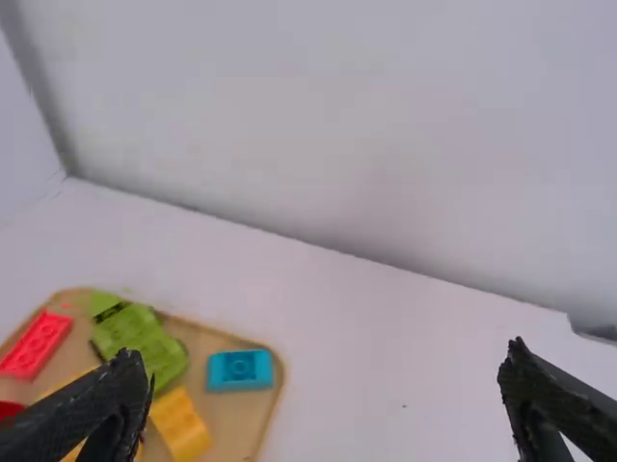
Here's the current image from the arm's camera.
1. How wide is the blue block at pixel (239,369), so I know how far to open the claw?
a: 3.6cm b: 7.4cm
a
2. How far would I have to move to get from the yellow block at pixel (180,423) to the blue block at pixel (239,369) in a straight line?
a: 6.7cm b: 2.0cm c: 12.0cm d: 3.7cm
a
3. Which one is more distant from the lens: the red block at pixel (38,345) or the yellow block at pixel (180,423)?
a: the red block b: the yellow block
a
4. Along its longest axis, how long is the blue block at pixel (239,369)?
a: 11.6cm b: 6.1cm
b
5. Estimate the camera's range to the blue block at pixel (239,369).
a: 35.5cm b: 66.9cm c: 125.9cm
a
